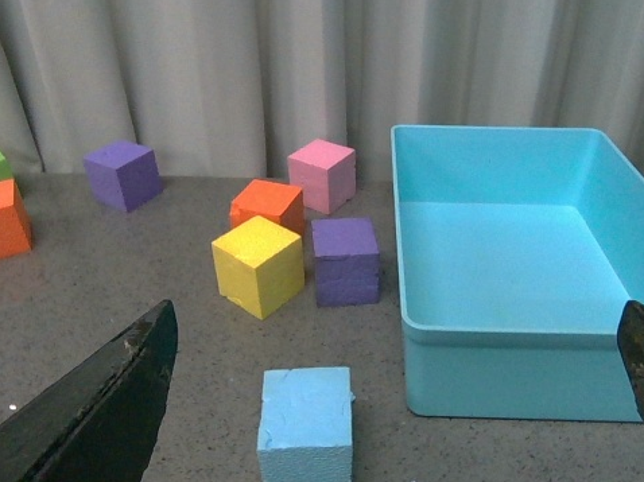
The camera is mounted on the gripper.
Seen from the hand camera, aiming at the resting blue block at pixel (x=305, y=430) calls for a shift down.
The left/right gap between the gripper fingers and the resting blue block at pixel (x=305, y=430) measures 1.2 in to the left.
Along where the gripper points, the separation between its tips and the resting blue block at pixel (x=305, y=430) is 5.3 in.
